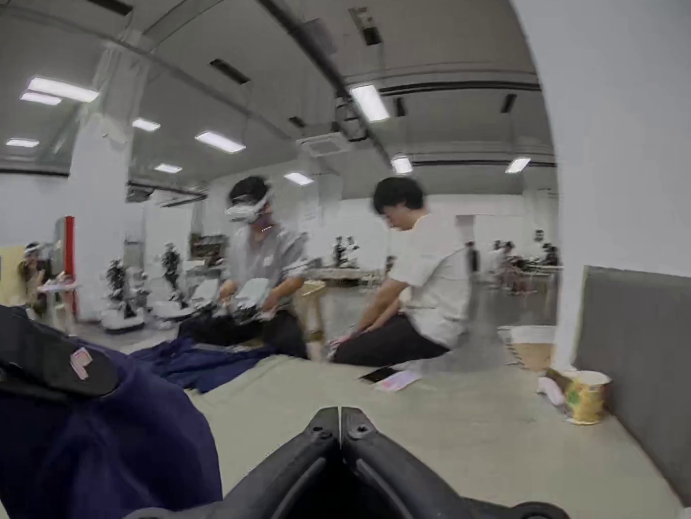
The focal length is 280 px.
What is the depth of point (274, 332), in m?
1.339
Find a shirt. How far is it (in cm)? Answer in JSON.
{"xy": [432, 264], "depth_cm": 103.5}
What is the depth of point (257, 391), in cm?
80.4
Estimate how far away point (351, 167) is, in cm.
881.5
